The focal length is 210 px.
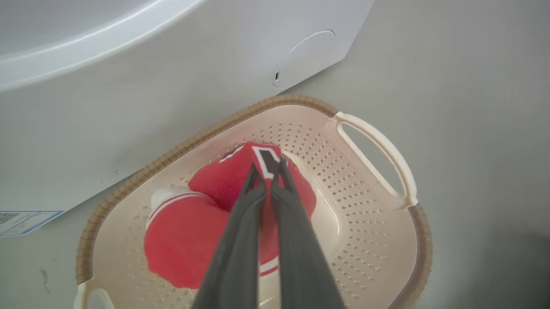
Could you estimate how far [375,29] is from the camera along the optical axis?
18.53 inches

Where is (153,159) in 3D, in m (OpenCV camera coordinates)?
(-0.187, 0.017, 0.326)

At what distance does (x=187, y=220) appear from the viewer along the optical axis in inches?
5.31

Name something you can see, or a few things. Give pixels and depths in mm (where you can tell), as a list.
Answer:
- basket (378, 240): 249 mm
- red clothes (223, 180)

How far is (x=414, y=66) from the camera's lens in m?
0.442

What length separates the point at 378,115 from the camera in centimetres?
40.8

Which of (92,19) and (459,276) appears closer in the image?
(92,19)

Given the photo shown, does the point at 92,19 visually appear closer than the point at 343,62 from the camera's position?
Yes

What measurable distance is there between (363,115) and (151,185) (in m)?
0.369

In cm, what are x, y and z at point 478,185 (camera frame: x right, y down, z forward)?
(37.2, 6.9, 37.1)

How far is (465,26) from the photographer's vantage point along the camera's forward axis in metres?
0.479

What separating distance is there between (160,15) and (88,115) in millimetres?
114

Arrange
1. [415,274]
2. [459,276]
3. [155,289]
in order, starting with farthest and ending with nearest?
[459,276] → [155,289] → [415,274]

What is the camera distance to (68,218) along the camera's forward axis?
33.0 centimetres

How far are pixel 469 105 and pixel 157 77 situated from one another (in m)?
0.553

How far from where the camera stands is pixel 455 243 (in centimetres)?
34.3

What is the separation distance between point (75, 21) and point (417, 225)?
32.2 cm

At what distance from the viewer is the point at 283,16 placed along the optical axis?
0.712 feet
